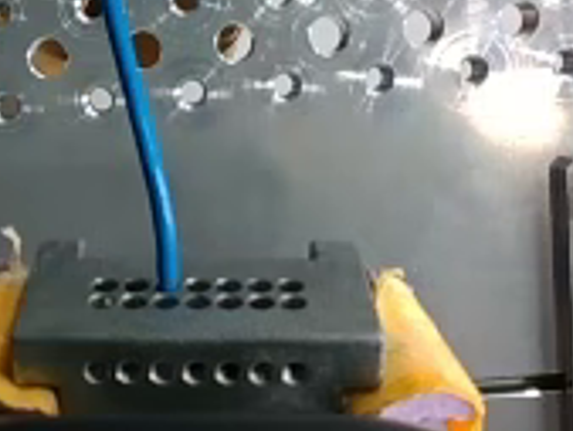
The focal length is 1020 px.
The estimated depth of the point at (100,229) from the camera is 218 millimetres.
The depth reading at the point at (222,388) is 113 millimetres.
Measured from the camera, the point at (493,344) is 234 millimetres away.
